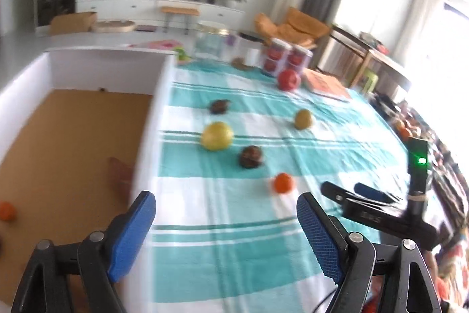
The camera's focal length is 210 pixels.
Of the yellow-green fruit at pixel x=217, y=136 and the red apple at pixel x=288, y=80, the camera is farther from the red apple.
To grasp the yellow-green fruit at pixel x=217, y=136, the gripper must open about 2.0 inches.
